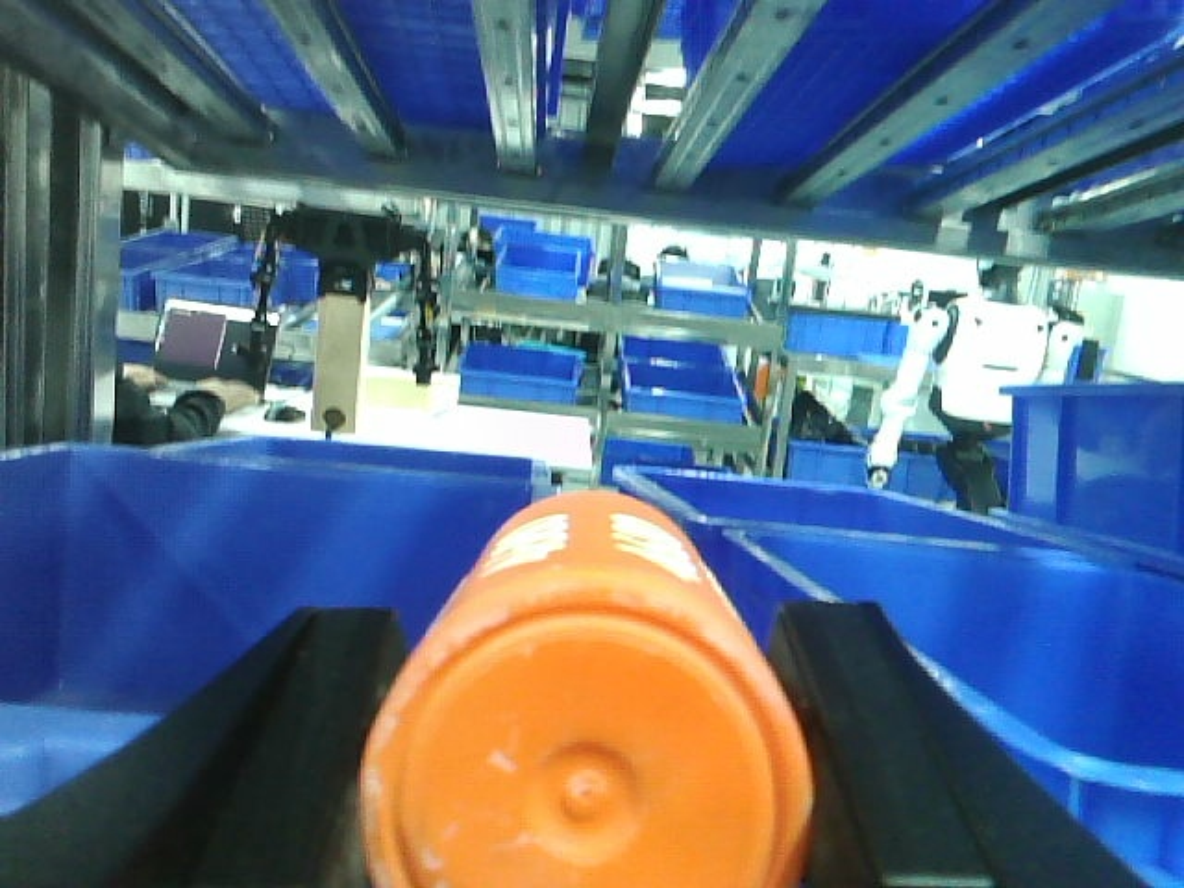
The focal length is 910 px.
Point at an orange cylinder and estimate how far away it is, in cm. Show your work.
Location: (592, 779)
Opposite edges: (391, 689), (781, 689)
Span in pixels = 781 - 391 = 390 px
Actual span: about 3.8 cm
Depth = focal length * actual span / span in pixels = 910 * 3.8 / 390 = 8.9 cm
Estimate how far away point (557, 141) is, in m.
0.992
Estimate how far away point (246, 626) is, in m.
0.635
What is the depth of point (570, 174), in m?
0.995
